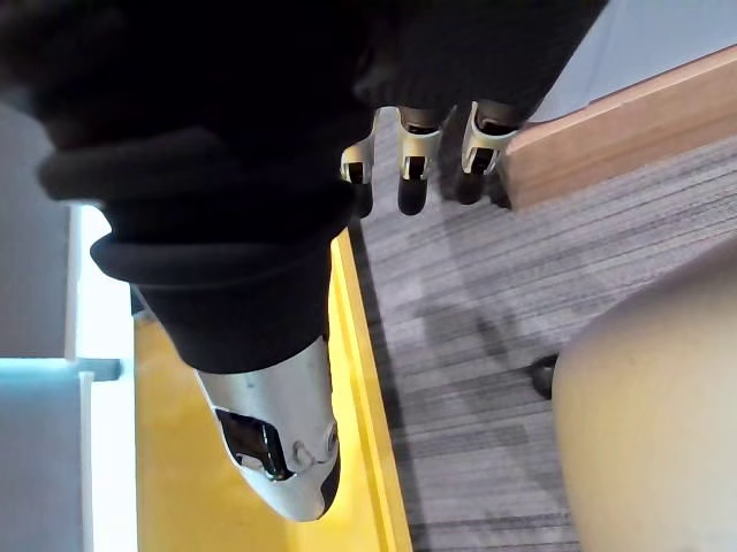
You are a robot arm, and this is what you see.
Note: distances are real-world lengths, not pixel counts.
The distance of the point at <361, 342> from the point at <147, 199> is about 45 centimetres.
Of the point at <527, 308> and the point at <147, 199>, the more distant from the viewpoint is the point at <527, 308>.
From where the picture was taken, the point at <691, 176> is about 52 centimetres away.
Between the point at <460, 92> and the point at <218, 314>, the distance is 6 centimetres.
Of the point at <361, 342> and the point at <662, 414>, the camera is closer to the point at <662, 414>.
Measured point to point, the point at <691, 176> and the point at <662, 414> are 63 centimetres apart.
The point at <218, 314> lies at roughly 5 centimetres from the camera.
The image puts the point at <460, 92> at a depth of 6 centimetres.
